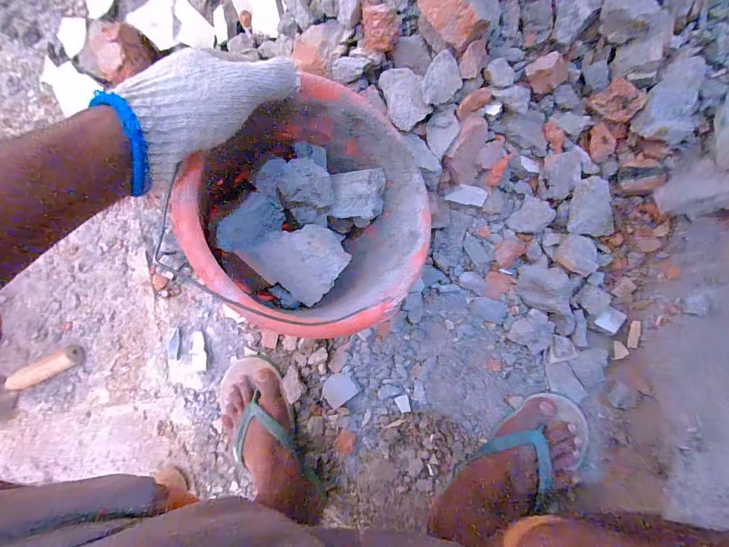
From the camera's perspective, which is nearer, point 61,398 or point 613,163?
point 613,163

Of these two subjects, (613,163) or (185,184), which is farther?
(613,163)

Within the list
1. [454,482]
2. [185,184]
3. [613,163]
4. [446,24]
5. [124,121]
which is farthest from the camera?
[454,482]

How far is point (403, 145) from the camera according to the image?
37.8 centimetres

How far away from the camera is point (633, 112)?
40.0 cm

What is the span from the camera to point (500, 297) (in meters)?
0.48

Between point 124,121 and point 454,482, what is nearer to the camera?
point 124,121

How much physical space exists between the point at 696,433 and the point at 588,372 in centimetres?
15.9

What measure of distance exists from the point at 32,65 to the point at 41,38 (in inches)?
1.77

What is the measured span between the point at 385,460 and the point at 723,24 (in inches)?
28.23

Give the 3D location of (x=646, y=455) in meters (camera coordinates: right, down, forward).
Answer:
(0.386, 0.249, 0.469)

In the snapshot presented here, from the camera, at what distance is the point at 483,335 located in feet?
1.60

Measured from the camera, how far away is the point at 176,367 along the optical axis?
568mm

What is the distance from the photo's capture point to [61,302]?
0.59 meters

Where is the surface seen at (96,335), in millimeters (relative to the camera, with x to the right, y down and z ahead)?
(-460, 106, 589)

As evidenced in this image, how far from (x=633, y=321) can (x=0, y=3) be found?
1073 millimetres

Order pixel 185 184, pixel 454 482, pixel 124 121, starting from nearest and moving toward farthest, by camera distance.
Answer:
pixel 124 121, pixel 185 184, pixel 454 482

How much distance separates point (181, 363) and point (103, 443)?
0.695 ft

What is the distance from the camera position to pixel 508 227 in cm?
46.2

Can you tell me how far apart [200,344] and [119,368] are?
0.16 metres

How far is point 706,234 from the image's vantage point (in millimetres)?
431

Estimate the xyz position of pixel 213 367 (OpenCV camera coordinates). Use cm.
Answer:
(-24.7, 15.5, 56.1)

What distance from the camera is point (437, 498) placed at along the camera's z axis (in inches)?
20.23
